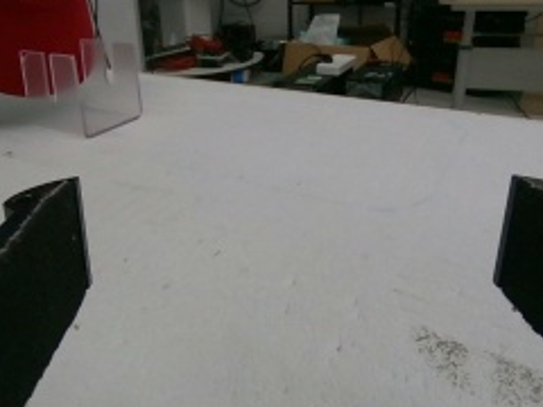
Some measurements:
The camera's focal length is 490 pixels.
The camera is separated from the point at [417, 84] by 2.96 m.
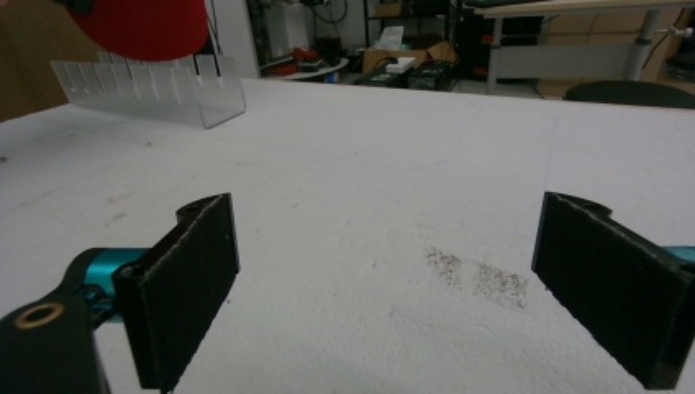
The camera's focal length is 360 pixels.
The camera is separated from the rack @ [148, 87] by 0.42 m.
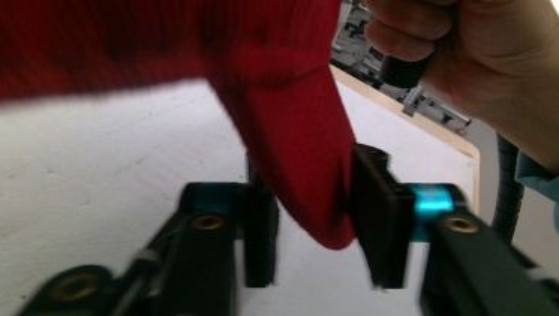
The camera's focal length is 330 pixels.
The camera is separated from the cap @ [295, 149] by 0.08 m.
